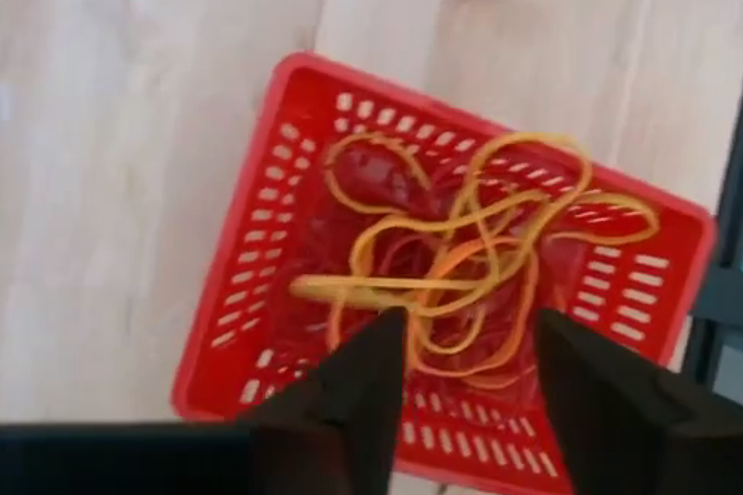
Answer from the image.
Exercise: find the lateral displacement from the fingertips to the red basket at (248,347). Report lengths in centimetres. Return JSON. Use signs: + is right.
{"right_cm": -7.5}
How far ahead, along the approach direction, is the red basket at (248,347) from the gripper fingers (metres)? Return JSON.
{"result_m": 0.053}
